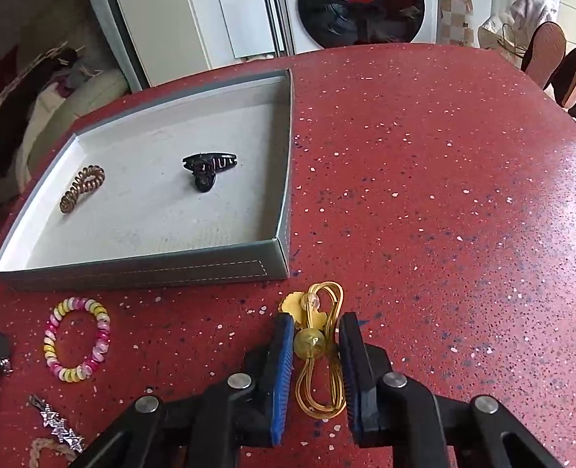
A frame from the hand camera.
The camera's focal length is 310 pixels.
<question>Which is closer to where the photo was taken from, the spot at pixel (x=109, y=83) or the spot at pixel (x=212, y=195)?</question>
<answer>the spot at pixel (x=212, y=195)</answer>
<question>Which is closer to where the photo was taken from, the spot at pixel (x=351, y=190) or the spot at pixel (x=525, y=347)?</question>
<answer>the spot at pixel (x=525, y=347)</answer>
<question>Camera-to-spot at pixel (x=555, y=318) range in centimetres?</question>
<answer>11.7 cm</answer>
